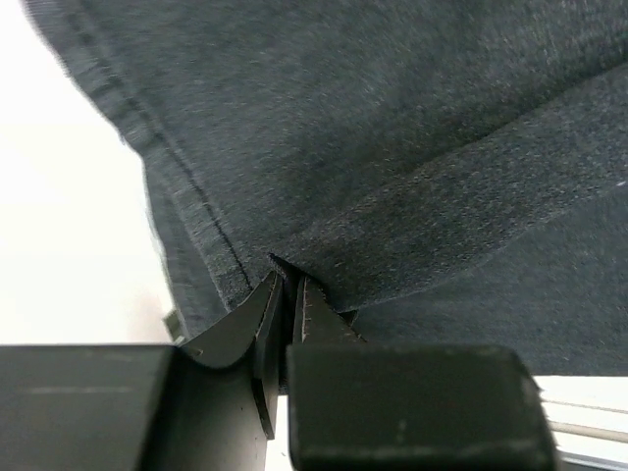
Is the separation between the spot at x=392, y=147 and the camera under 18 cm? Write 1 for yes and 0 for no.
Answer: 1
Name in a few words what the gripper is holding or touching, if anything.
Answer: Dark grey fabric
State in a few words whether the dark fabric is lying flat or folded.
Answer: Folded over
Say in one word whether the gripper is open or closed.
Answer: Closed
